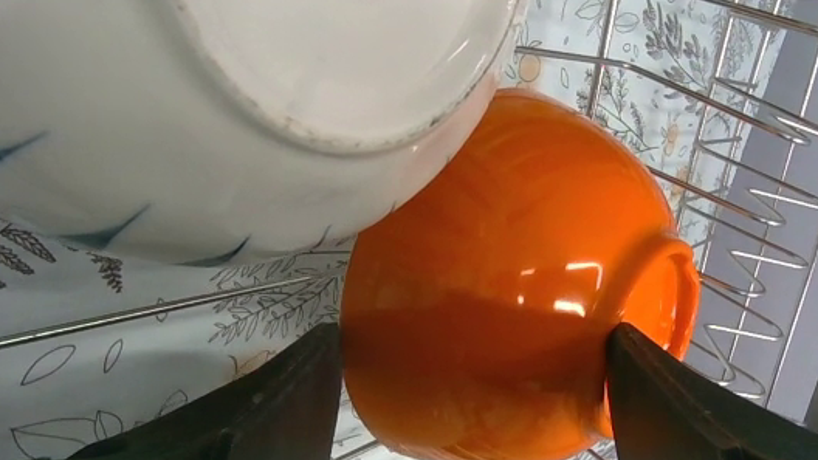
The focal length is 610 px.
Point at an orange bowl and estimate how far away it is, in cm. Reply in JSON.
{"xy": [487, 293], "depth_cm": 12.3}
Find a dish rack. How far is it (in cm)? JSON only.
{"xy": [776, 267], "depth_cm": 44.9}
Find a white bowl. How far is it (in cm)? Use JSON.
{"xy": [236, 65], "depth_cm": 6.7}
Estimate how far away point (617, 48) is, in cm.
26.8
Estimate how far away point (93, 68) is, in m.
0.061
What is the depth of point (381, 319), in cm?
12.9
